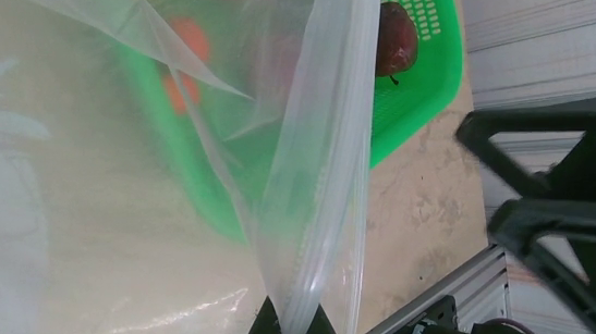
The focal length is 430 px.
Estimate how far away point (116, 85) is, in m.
0.305
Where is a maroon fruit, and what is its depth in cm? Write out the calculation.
Pixel: (398, 41)
Edge pixels: (395, 73), (401, 5)
Size in pixels = sqrt((401 - 395)^2 + (73 - 5)^2) = 68 px
Actual size: about 7.1 cm
Distance = focal length * actual size / size in pixels = 430 * 7.1 / 68 = 44.9 cm
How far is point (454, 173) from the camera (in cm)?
65.4
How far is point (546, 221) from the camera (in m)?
0.136
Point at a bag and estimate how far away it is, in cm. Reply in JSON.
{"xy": [155, 109], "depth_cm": 31.6}
